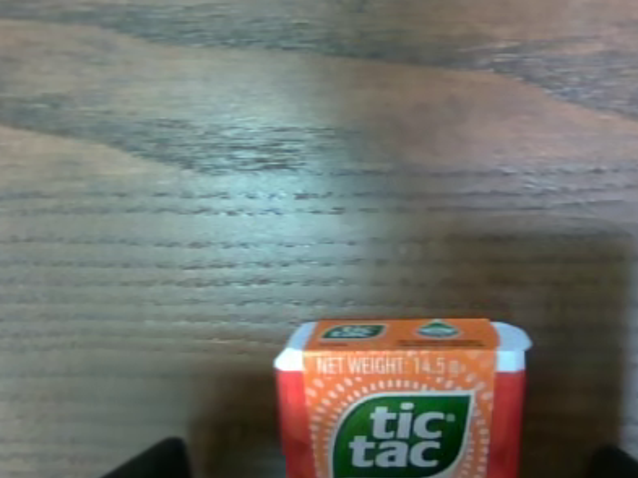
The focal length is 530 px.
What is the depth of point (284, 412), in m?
0.079
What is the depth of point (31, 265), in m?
0.094
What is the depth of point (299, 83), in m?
0.085
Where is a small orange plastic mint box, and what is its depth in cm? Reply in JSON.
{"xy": [398, 387], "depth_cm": 7.7}
